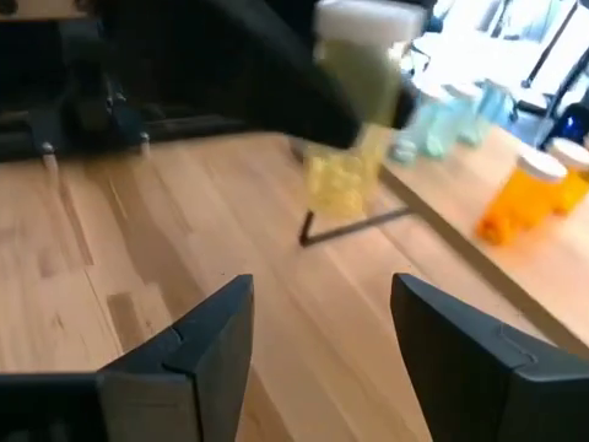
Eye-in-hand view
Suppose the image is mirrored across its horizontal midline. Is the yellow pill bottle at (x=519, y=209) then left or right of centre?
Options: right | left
right
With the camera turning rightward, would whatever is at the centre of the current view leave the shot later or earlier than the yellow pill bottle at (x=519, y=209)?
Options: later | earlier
earlier
